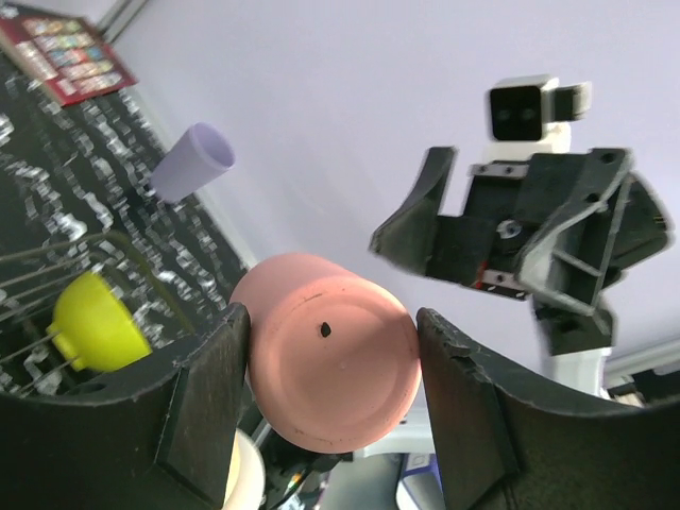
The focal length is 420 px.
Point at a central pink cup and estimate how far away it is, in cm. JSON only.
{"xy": [334, 366], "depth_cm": 13.5}
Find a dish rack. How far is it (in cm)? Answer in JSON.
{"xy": [36, 275], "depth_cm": 46.3}
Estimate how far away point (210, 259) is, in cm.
71.2
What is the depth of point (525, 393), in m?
0.07
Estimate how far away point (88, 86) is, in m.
0.66
